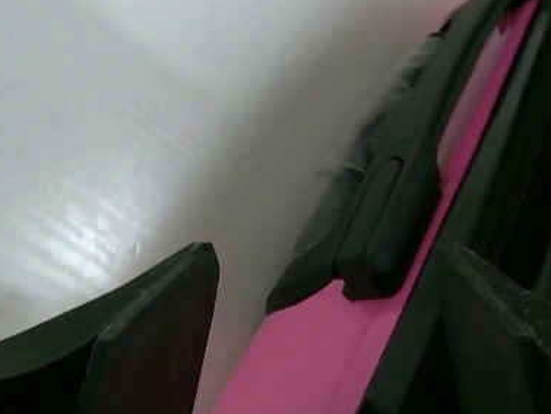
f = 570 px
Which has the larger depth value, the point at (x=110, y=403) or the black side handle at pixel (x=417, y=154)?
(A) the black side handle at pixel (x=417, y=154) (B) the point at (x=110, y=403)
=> A
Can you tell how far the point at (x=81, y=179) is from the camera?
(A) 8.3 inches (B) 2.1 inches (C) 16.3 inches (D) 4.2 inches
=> A
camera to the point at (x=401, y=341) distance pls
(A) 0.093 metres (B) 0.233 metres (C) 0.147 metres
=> C
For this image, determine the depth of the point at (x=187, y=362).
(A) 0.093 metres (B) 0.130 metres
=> B
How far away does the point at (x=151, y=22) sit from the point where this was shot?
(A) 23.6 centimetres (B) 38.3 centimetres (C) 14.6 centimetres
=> A
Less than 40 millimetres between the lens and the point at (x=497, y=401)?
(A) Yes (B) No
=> B
